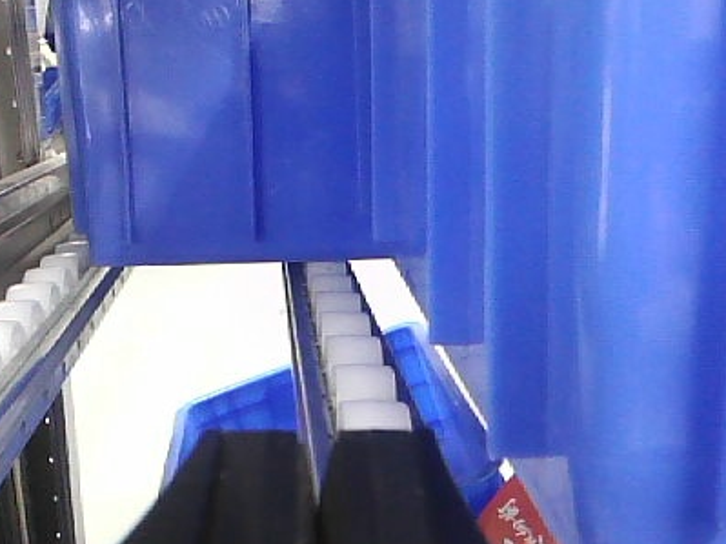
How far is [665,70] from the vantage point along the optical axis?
16.3 cm

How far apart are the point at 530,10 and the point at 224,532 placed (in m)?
0.139

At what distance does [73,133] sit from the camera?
1.701ft

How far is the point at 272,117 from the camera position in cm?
51.5

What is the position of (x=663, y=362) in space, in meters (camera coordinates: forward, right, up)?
(0.178, 0.056, -0.017)

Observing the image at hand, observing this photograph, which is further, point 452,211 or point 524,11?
point 452,211

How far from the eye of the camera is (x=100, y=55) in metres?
0.494

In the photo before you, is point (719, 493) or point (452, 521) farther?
point (719, 493)

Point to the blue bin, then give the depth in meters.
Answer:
[650, 197], 0.169 meters

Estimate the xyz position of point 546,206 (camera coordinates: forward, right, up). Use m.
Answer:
(0.199, 0.040, 0.014)

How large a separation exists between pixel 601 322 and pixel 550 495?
4.9cm

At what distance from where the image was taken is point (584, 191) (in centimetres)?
17.6

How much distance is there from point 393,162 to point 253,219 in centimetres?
15.7

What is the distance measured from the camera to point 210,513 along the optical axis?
95mm

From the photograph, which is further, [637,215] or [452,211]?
[452,211]

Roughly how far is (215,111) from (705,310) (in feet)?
1.244

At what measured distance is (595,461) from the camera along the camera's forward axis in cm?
18.5

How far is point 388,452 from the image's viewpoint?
10.4 centimetres
